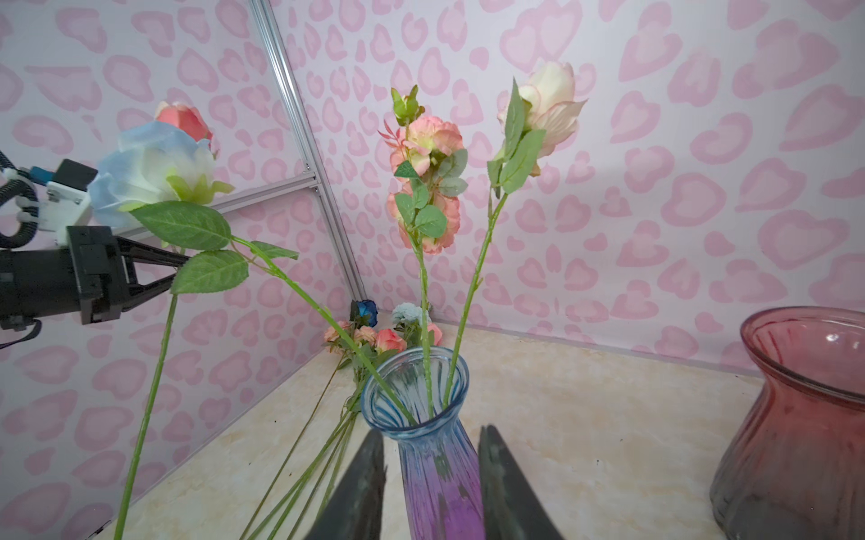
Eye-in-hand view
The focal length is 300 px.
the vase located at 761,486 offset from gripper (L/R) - Right 11.1 in.
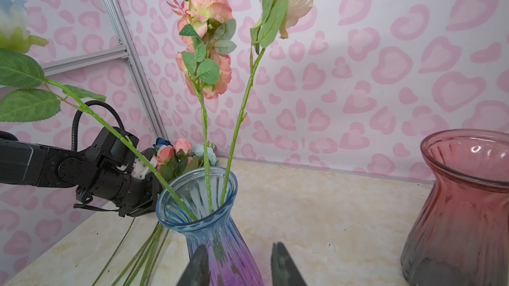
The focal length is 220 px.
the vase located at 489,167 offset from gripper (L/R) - Right 11.1 in.
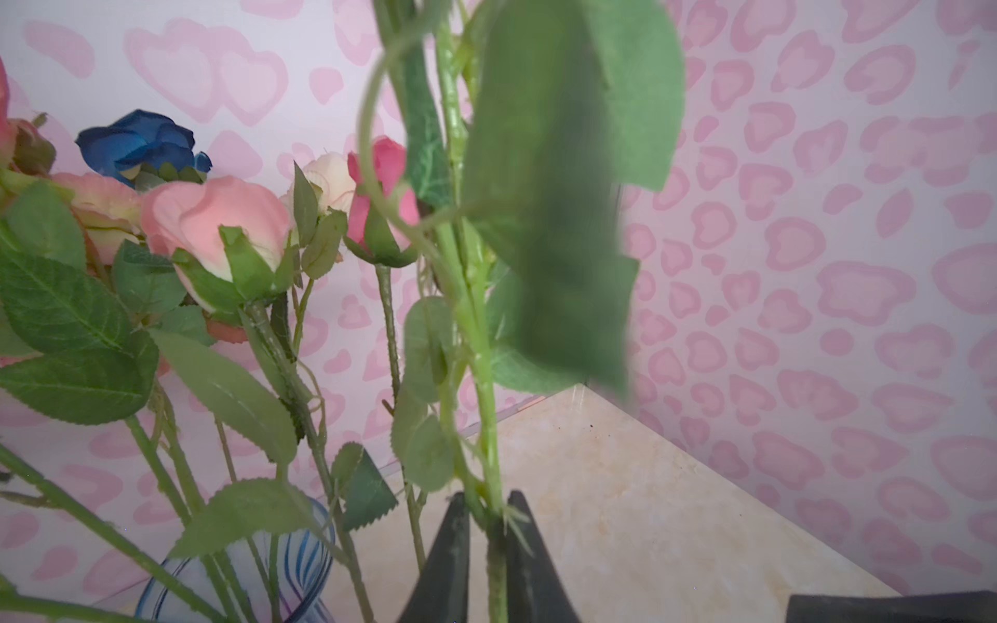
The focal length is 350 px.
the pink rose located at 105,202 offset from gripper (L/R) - Left 8.9 in.
